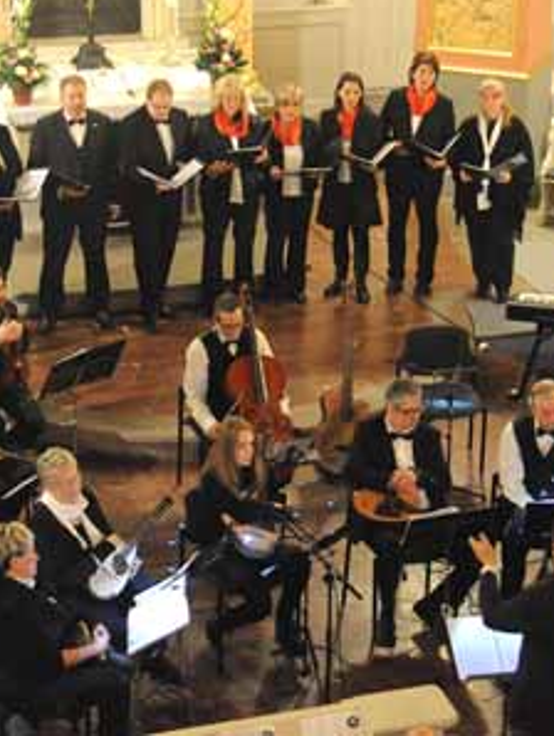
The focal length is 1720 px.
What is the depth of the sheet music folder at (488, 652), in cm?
637.1
